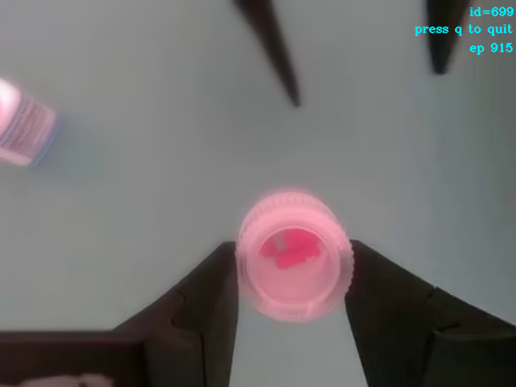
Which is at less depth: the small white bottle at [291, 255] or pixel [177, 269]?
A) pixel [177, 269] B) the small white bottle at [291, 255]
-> B) the small white bottle at [291, 255]
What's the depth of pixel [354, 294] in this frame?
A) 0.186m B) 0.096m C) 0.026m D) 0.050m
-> B) 0.096m
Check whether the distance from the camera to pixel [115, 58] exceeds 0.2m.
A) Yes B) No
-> A) Yes
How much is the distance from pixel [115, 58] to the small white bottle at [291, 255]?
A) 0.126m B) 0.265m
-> B) 0.265m
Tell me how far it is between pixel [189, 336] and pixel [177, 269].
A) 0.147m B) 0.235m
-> B) 0.235m
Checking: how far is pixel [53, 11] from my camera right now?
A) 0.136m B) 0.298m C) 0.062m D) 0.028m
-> B) 0.298m
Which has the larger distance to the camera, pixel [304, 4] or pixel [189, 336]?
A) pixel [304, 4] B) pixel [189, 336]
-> A) pixel [304, 4]
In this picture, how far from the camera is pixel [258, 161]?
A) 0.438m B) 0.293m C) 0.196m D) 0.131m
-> B) 0.293m
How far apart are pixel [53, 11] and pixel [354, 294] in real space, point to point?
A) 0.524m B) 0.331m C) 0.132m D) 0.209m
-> B) 0.331m
